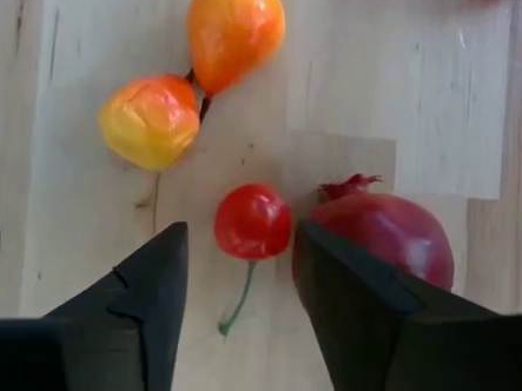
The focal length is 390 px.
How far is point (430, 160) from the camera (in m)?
0.145
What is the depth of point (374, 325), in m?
0.065
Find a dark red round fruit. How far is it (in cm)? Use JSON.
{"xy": [383, 237], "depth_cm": 10.4}
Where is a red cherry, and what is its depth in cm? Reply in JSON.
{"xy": [252, 221], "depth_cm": 12.0}
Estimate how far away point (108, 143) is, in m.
0.115
